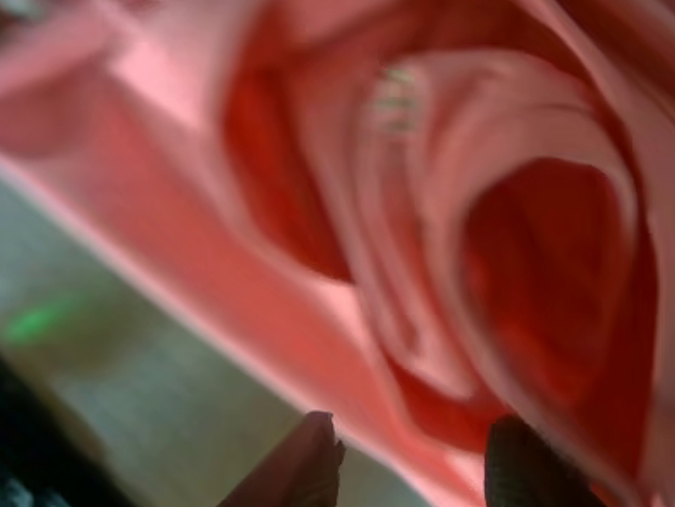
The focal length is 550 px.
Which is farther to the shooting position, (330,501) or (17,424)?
(17,424)

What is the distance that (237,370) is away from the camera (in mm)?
214

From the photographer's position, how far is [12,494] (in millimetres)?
334

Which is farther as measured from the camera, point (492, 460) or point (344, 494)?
point (344, 494)

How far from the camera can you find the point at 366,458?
191mm

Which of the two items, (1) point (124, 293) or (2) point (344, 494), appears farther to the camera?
(1) point (124, 293)

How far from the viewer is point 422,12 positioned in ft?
0.374

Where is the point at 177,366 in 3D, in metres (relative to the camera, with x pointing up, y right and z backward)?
(-0.046, -0.064, -0.238)

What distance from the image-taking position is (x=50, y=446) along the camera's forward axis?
1.112ft

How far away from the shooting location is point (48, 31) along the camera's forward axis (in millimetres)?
197

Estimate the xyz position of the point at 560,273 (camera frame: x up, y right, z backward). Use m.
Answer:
(-0.004, 0.046, -0.108)

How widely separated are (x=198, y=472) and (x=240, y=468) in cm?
3.3

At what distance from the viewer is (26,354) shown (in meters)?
0.323

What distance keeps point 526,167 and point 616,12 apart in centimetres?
3.3

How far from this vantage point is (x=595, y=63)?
95 mm

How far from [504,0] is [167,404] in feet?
0.715

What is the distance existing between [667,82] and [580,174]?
2.3 centimetres

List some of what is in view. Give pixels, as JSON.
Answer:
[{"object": "bunched pink folds", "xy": [553, 225]}]
